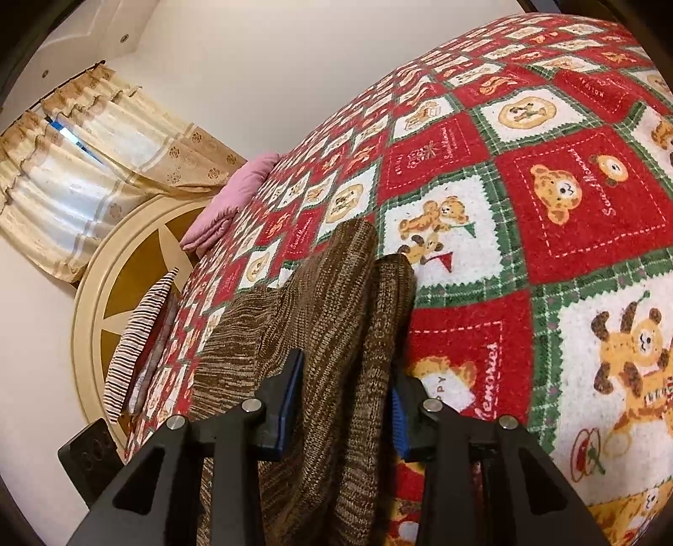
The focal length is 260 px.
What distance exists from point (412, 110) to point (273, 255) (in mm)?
265

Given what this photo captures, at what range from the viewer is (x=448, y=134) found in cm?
17.0

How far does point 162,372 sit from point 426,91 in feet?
2.635

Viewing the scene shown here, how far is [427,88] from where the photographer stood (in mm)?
279

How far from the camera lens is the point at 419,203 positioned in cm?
15.0

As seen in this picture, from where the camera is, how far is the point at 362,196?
21.7 cm

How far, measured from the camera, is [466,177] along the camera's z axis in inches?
5.12

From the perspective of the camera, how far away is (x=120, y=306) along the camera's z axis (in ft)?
2.924

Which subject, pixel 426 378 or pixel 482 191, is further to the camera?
pixel 482 191

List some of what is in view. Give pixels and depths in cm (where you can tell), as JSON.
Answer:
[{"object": "curtain", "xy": [84, 167]}, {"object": "sweater", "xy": [328, 294], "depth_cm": 11.4}, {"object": "round headboard", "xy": [125, 269], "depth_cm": 94.4}, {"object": "striped pillow", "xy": [139, 331], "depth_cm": 68.1}]

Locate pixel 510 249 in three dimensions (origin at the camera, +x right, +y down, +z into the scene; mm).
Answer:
(71, -17, 90)

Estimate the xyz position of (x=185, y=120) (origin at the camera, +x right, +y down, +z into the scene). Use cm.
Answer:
(-117.7, -127.9, 137.0)

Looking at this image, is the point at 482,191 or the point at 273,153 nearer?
the point at 482,191

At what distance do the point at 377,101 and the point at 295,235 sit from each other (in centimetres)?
42.3

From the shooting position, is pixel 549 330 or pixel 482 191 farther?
pixel 482 191

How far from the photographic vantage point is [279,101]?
1435 mm

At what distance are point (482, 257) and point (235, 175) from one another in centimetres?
127.1

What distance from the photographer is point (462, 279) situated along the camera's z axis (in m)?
0.101
